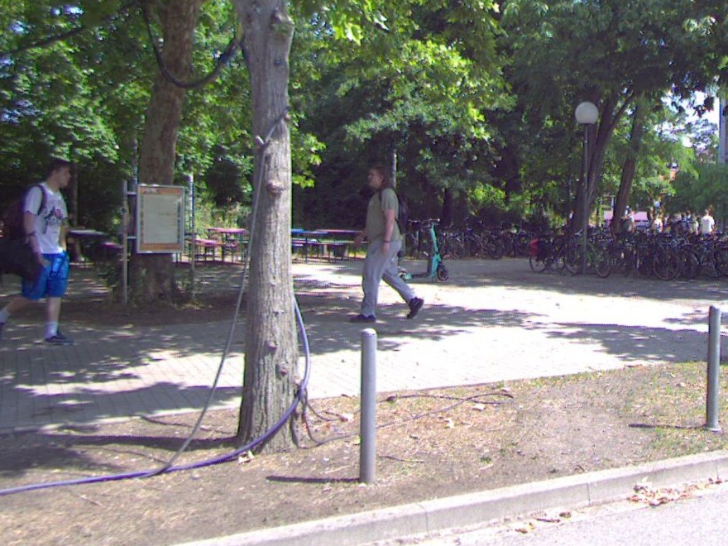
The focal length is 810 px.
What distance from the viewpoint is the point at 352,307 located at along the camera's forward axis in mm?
11629

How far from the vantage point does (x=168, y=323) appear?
10489 mm

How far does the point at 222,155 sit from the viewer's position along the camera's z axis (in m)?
28.4

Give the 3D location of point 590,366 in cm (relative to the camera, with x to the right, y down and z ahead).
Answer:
(208, 83, 733)

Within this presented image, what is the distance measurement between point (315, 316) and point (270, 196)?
592cm

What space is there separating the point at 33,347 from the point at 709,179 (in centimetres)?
7072

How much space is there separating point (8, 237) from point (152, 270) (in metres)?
3.40

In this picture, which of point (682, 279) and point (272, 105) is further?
point (682, 279)

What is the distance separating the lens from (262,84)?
487 centimetres

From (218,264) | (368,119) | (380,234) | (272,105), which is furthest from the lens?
(368,119)

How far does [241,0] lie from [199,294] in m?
8.73

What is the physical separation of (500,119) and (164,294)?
1802cm

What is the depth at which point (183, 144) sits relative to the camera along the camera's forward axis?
69.1ft

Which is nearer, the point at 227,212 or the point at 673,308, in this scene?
the point at 673,308

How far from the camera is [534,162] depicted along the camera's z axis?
4388cm

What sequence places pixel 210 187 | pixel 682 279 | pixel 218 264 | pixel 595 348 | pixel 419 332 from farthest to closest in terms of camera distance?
pixel 210 187 → pixel 218 264 → pixel 682 279 → pixel 419 332 → pixel 595 348

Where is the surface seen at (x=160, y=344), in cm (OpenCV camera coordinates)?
(-202, 69, 878)

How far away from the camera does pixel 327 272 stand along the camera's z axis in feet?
58.6

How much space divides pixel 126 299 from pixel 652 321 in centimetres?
700

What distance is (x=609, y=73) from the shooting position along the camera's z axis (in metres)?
20.6

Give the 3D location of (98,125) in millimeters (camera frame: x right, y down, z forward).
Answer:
(-6336, -3489, 20895)

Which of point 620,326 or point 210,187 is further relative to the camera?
point 210,187

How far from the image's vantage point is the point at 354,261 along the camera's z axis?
2106cm
